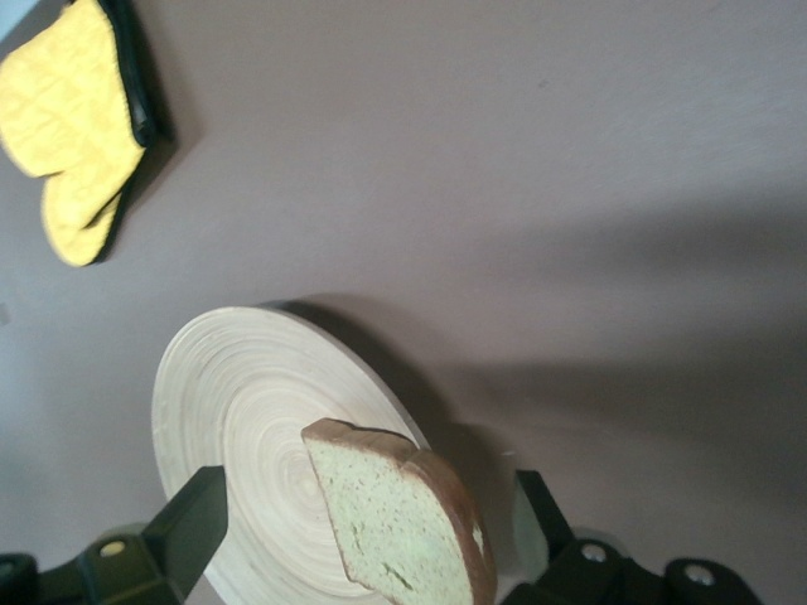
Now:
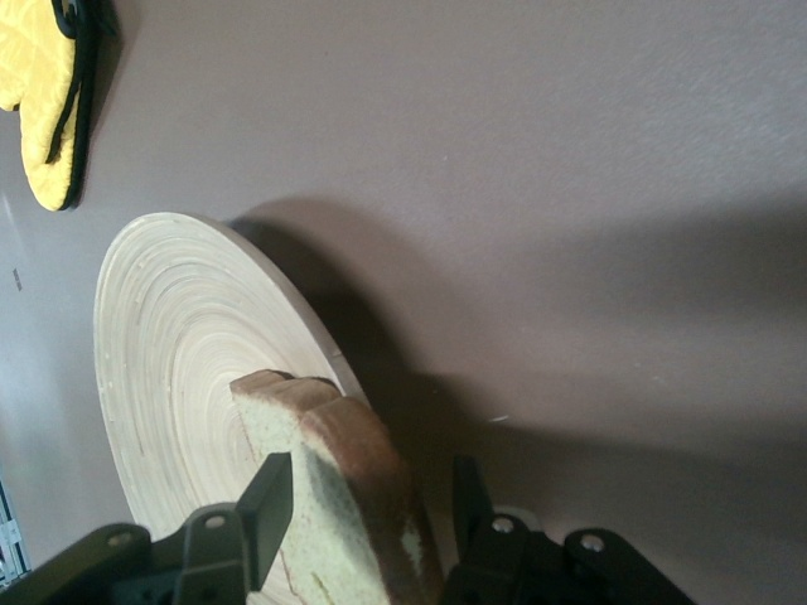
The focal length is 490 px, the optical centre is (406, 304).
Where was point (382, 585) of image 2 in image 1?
[462, 562]
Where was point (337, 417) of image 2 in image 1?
[428, 465]
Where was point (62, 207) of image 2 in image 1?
[88, 264]
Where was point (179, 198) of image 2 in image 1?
[233, 276]
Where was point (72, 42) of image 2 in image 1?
[143, 149]
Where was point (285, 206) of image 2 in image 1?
[342, 299]
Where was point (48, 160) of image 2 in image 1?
[85, 227]
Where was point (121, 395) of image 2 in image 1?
[173, 434]
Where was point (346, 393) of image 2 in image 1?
[419, 445]
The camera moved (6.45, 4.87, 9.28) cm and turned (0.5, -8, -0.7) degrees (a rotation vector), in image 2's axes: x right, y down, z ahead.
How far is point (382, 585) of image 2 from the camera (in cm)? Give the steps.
Same point in image 1: (462, 562)
Lens distortion: small
With the camera's turn undone = (462, 562) rotated by (-0.5, 8, 0.7) degrees = (530, 575)
Disparity in x = 530 - 382 = 148 px
Pixels from centre = 530 - 406 = 124 px
Depth = (focal length * move right - pixels from centre * move ahead) / disparity = (490 * 6.45 - 124 * 9.28) / 148 = (3160.5 - 1150.72) / 148 = 2009.78 / 148 = 13.6 cm
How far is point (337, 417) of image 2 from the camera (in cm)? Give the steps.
Same point in image 1: (428, 465)
Lens distortion: small
With the camera's turn undone = (428, 465) rotated by (-0.5, 8, 0.7) degrees = (496, 473)
Disparity in x = 496 - 337 = 159 px
Pixels from centre = 496 - 406 = 90 px
Depth = (focal length * move right - pixels from centre * move ahead) / disparity = (490 * 6.45 - 90 * 9.28) / 159 = (3160.5 - 835.2) / 159 = 2325.3 / 159 = 14.6 cm
